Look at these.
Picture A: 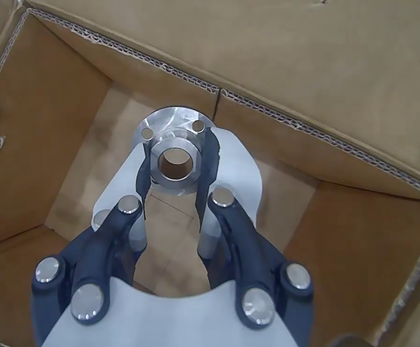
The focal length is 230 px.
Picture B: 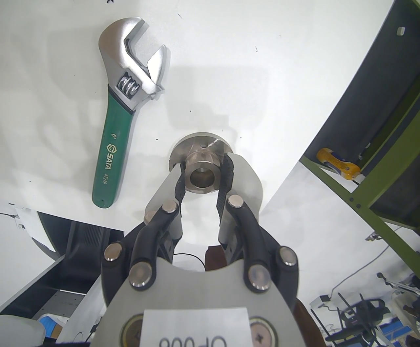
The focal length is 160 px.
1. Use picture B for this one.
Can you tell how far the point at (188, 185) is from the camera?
4.9 in
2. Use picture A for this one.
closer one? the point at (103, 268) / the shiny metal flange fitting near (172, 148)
the point at (103, 268)
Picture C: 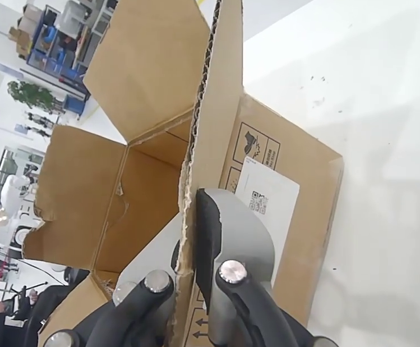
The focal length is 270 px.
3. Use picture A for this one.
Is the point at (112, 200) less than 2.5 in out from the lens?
no
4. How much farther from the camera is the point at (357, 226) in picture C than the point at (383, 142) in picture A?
6.2 in
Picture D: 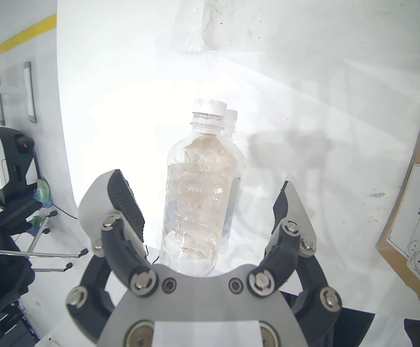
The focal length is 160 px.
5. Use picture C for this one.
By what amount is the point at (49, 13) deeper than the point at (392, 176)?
169.5 in
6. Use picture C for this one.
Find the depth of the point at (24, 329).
57.9 in
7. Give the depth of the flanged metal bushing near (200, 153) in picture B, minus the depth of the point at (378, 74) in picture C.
-7.9 in
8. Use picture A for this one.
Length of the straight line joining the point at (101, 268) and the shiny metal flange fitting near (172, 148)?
2.8 in
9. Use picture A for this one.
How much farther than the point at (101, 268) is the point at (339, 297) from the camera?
4.7 in
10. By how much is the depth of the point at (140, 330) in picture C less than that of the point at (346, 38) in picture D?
1.8 in
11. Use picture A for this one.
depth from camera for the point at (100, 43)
5.1 in
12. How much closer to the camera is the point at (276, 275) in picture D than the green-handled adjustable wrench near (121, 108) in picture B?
1.6 in
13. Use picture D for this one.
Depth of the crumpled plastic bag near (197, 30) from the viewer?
6.0 in
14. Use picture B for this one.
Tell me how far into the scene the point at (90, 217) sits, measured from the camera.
6.7 in
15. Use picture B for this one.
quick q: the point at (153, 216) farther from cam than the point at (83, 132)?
no
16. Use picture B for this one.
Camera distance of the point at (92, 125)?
4.7 in
